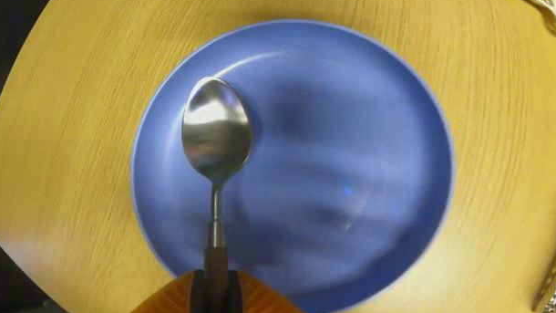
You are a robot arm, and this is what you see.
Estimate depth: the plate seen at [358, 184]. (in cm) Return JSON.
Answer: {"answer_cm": 17.9}
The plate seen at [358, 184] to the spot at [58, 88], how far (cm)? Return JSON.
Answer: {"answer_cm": 31.0}
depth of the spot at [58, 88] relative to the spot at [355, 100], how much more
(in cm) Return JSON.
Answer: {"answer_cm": 6.4}
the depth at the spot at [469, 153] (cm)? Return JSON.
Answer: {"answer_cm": 17.2}
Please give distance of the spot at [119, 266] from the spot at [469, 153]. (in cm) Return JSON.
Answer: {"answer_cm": 28.1}
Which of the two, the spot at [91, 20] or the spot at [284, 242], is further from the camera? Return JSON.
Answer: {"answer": "spot at [91, 20]"}
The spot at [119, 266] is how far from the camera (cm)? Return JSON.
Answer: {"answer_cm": 20.5}
